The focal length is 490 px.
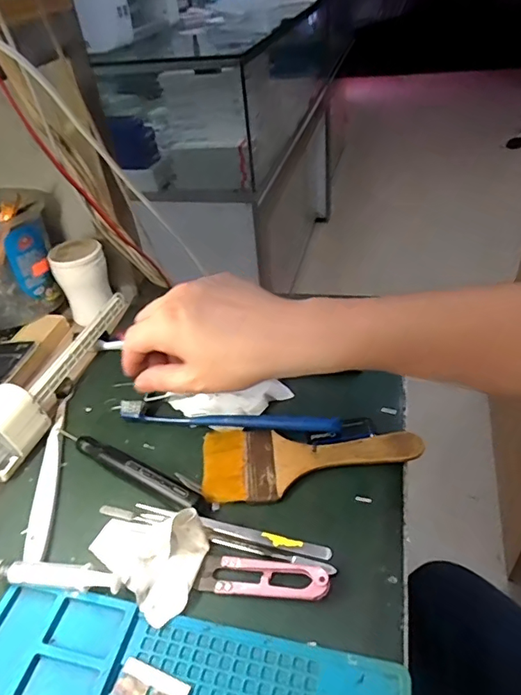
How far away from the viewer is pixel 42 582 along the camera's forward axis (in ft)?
1.000

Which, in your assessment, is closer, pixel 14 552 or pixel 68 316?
pixel 14 552

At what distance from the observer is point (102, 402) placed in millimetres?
446

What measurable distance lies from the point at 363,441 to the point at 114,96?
1.802 meters

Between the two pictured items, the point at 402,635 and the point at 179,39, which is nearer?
the point at 402,635

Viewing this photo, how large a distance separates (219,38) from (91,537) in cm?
186.5

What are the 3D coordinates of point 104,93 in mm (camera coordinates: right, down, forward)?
(-563, -915, 1746)

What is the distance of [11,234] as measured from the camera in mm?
472

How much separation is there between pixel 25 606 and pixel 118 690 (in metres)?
0.084

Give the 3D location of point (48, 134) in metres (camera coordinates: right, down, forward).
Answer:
(-0.162, -0.163, 0.371)

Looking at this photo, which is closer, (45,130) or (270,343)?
(270,343)

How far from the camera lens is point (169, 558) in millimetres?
319

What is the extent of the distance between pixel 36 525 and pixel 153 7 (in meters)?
1.402

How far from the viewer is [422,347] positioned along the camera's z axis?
0.987 ft

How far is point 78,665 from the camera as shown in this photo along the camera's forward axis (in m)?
0.274

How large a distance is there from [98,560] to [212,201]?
981mm

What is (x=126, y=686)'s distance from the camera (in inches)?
10.44

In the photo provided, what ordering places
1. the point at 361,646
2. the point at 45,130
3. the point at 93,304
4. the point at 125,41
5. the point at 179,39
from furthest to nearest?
the point at 179,39, the point at 125,41, the point at 93,304, the point at 45,130, the point at 361,646

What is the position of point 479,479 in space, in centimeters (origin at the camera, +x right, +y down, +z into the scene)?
(52.7, 31.8, 116.8)

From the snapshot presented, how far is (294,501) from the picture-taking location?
1.124 feet

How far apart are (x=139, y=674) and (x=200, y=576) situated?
61 mm

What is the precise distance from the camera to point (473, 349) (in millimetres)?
297

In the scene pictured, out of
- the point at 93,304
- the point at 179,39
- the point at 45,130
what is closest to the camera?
the point at 45,130
